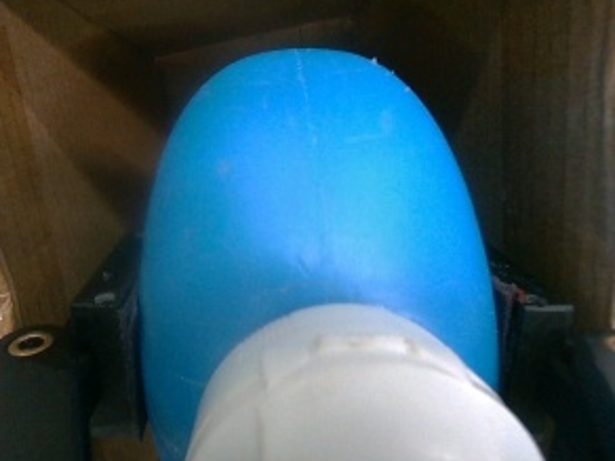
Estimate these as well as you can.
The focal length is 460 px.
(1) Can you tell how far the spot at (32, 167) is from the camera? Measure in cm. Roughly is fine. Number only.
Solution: 9
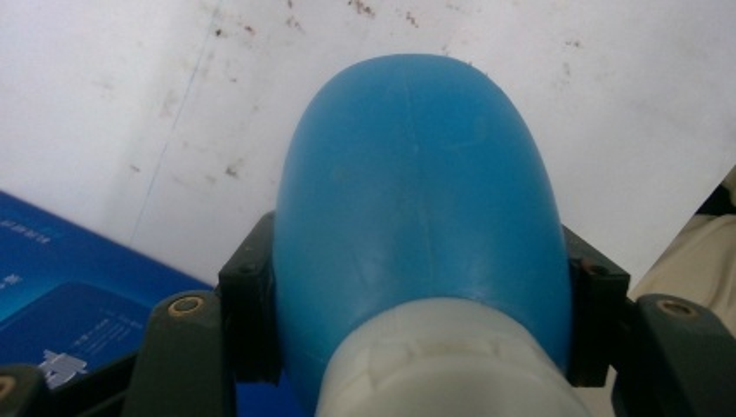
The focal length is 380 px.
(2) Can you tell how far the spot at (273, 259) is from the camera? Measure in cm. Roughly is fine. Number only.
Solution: 8
